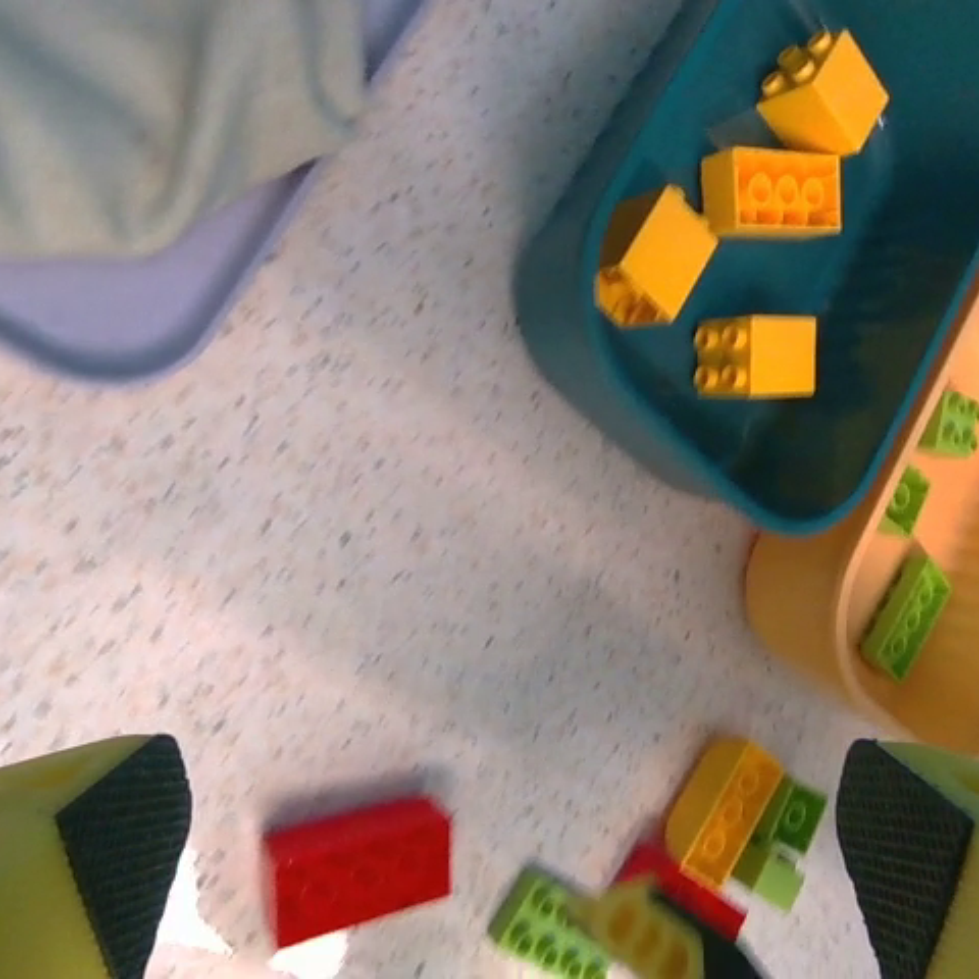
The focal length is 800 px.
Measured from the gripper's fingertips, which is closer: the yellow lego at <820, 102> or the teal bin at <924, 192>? yellow lego
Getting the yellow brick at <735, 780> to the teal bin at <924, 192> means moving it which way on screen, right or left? right
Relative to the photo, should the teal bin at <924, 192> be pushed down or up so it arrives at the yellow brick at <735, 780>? down
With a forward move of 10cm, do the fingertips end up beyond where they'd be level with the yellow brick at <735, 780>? No.
